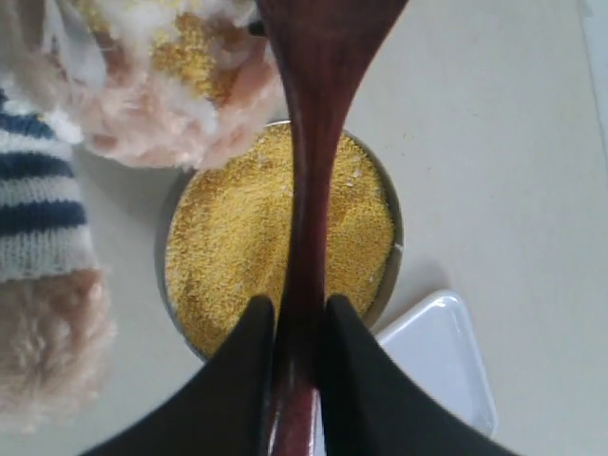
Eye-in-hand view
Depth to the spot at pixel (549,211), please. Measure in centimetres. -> 48.5 centimeters
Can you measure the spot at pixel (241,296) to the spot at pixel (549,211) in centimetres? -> 36.7 centimeters
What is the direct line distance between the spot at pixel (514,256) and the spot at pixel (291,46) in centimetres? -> 43.5 centimeters
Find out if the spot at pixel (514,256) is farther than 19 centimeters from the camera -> Yes
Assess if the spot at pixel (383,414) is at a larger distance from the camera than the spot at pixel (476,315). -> No
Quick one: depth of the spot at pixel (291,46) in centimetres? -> 9.9 centimeters
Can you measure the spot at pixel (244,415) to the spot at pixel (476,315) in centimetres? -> 43.2 centimeters
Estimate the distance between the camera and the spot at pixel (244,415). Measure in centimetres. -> 6.7 centimeters
